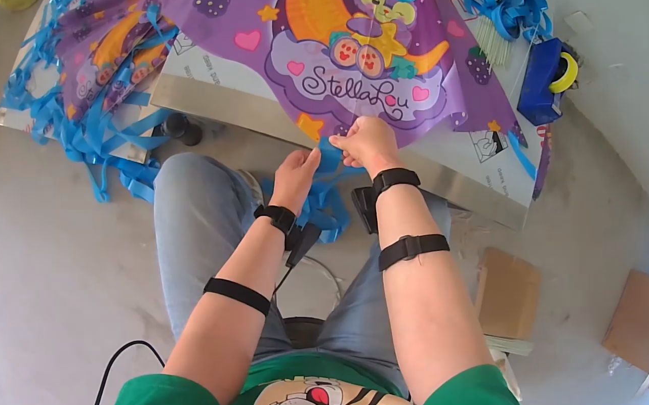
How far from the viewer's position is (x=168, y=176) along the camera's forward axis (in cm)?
45.0

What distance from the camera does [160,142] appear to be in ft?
2.722

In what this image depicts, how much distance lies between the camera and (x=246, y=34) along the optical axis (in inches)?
18.62

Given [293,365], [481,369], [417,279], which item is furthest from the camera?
[293,365]

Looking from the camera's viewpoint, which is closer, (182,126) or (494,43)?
(494,43)

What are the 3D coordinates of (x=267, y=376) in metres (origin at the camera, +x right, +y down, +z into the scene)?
(-0.080, 0.241, 0.380)

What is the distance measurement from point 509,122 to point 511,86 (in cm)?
8.3

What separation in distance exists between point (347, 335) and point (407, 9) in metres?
0.620

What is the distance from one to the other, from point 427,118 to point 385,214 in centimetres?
22.4

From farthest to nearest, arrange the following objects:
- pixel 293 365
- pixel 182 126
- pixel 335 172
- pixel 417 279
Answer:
pixel 182 126 → pixel 335 172 → pixel 293 365 → pixel 417 279

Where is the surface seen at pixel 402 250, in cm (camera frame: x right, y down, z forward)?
(8.7, 5.3, 33.6)

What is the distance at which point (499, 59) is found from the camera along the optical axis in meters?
0.548

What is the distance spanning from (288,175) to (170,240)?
20.7 cm

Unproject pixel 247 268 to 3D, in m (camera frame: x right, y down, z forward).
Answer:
(-0.098, 0.083, 0.380)

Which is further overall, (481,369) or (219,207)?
(219,207)

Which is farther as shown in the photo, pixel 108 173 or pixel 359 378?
pixel 108 173

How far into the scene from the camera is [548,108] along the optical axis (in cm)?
49.7

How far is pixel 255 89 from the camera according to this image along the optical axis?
482 millimetres

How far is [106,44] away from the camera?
2.276 ft

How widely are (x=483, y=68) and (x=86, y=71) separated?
3.553 feet

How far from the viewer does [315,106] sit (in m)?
0.503

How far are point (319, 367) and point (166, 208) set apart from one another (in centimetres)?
33.5

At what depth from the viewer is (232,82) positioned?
0.476 metres
